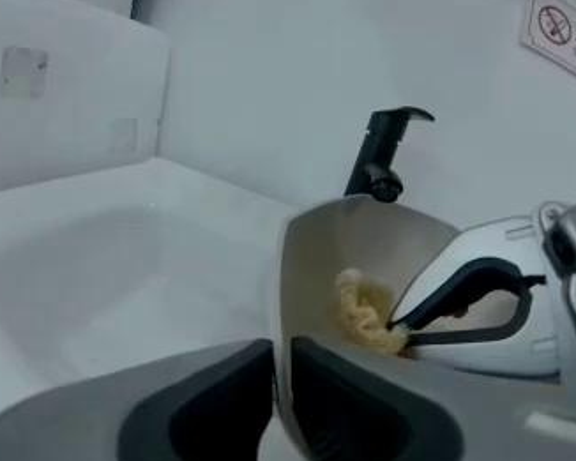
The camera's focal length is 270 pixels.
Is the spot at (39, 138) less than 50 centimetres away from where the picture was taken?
yes
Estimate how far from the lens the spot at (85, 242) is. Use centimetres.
22.8
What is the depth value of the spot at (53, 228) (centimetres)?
20.6
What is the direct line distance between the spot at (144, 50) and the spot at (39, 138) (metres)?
0.219
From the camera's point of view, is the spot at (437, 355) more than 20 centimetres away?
no
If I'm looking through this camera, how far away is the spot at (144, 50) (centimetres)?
34.5
